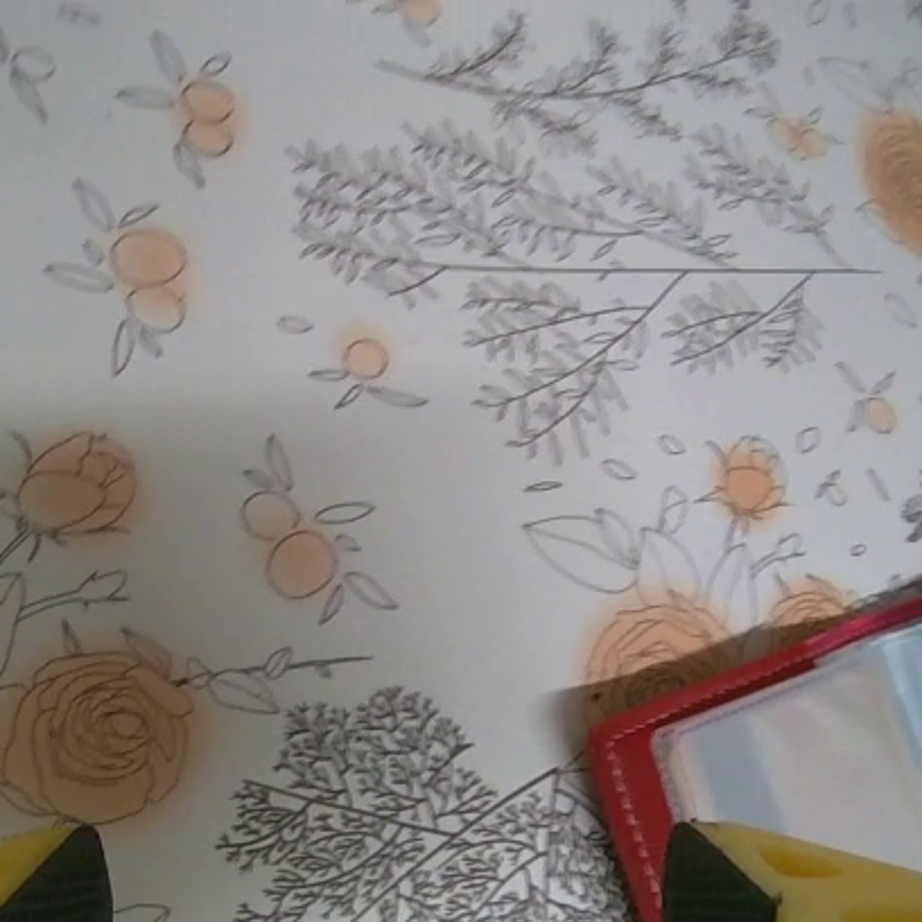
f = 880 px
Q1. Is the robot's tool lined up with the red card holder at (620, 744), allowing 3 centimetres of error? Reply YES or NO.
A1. NO

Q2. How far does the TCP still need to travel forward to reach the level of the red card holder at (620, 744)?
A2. 2.2 inches

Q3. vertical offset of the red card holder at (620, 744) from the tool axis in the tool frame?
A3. down 1.1 inches

